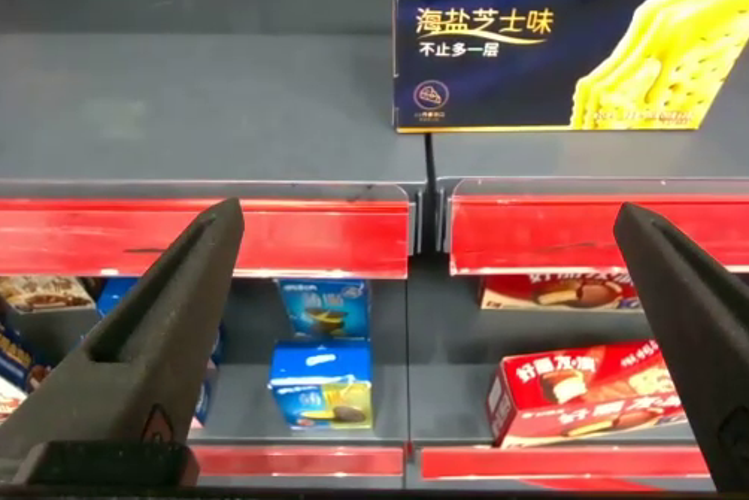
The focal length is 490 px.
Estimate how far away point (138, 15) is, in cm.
33.3
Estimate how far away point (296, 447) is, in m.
0.546
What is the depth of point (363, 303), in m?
0.536
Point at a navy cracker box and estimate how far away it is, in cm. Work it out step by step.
Location: (578, 45)
Opposite edges: (393, 47), (745, 47)
Apparent size = 745 - 393 = 352 px
Real size ~ 15.6 cm
Distance from the camera = focal length * real size / apparent size = 490 * 15.6 / 352 = 21.7 cm
